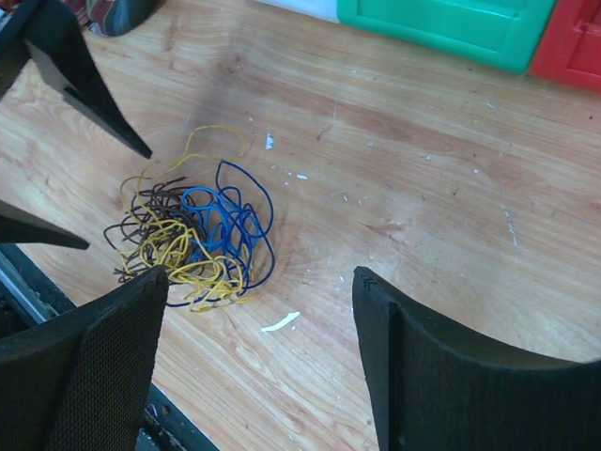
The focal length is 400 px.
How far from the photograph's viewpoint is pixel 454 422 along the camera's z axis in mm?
67

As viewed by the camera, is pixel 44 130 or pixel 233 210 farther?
pixel 44 130

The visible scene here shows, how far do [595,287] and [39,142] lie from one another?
54.1 centimetres

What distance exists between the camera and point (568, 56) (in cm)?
19.7

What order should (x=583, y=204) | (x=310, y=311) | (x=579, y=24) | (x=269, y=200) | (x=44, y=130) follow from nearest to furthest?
(x=579, y=24), (x=583, y=204), (x=310, y=311), (x=269, y=200), (x=44, y=130)

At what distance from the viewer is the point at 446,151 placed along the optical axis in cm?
25.5

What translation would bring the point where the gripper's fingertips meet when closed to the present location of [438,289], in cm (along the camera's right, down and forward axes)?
(9.7, 2.0, 9.9)

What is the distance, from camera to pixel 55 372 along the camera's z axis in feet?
0.232

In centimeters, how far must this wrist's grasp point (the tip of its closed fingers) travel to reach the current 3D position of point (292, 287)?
14.5

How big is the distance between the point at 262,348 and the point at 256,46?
0.242 m

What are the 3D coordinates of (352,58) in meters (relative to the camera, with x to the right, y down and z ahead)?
(0.037, -0.120, 0.292)

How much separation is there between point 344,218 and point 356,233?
14mm

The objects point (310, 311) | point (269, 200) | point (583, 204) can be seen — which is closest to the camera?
point (583, 204)

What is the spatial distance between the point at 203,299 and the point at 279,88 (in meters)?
0.178

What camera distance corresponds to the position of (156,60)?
0.385 m

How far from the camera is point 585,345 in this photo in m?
0.213

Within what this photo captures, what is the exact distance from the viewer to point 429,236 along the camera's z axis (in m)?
0.254

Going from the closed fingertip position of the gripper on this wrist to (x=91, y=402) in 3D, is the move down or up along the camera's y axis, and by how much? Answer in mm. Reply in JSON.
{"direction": "down", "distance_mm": 20}

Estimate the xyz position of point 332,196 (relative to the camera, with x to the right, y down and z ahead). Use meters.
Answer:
(0.022, -0.020, 0.285)

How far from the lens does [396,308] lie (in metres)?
0.100

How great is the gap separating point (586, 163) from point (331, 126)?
0.502ft

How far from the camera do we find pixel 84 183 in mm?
414

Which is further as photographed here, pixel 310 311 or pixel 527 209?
pixel 310 311

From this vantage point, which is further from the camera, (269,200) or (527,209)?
(269,200)

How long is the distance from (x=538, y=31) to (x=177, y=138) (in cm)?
27.9

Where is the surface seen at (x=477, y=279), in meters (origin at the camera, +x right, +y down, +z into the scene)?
(0.102, 0.031, 0.239)

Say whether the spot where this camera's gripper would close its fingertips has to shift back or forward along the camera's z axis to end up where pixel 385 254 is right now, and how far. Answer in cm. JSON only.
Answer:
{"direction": "forward", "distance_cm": 11.6}
